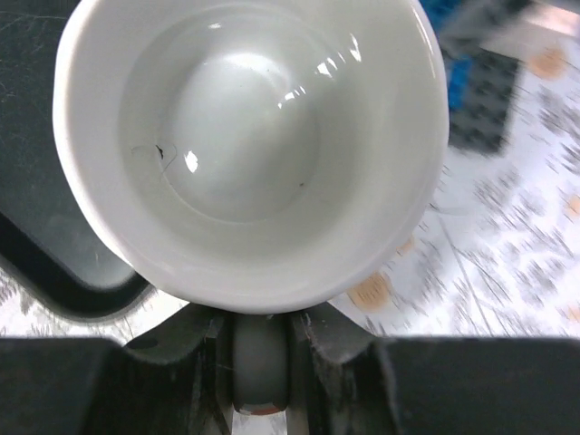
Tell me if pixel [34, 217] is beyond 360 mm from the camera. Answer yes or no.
No

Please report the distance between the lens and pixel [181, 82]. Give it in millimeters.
110

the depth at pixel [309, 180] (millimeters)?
122

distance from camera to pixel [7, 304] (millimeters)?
233

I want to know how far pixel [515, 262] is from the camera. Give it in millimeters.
285

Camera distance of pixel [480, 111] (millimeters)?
266

